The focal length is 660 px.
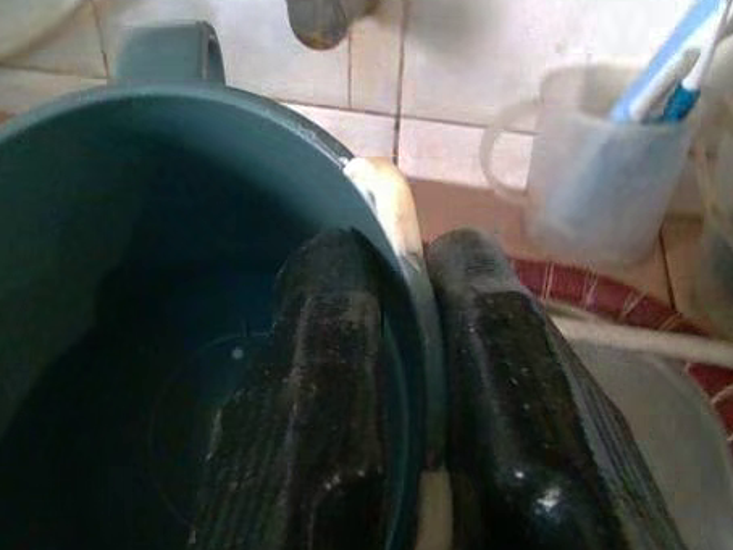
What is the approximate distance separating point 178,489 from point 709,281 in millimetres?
237

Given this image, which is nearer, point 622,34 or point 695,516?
point 695,516

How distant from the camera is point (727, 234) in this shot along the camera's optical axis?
0.845 ft

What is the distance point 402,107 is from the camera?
36.3 cm

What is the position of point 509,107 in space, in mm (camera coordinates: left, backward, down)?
(-77, -347, -91)

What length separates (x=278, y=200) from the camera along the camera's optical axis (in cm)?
9.9

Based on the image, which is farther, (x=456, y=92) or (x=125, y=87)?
(x=456, y=92)

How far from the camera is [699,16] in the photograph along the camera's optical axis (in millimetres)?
233

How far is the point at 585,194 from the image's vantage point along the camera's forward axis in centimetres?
29.8

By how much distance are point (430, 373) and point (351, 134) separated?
33.0 cm

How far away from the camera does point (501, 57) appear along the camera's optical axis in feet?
1.090

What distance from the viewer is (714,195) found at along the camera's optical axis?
262mm

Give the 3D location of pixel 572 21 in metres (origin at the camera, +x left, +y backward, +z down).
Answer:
(-0.101, -0.313, -0.124)

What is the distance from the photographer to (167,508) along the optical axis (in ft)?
0.392

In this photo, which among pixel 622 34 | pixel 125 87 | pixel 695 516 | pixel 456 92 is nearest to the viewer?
pixel 125 87

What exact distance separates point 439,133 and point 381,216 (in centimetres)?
30.8

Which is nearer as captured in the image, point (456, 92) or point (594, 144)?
point (594, 144)

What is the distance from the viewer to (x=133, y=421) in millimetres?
119

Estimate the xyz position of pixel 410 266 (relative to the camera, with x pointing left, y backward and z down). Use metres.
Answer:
(-0.005, -0.069, -0.001)

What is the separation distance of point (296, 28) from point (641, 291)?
0.648 ft

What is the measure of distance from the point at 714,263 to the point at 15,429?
0.857 ft

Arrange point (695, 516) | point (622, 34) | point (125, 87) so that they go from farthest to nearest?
point (622, 34) → point (695, 516) → point (125, 87)

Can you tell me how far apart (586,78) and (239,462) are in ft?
1.000
